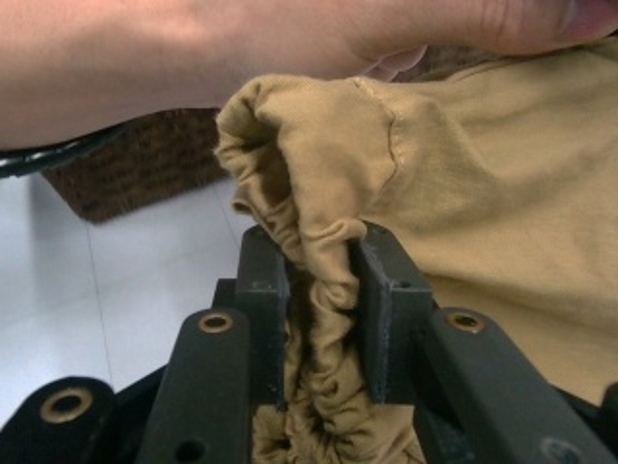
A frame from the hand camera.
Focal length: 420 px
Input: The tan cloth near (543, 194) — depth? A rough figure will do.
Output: 4 inches
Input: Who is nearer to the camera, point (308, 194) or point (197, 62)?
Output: point (308, 194)
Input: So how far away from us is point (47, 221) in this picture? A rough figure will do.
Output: 11 inches
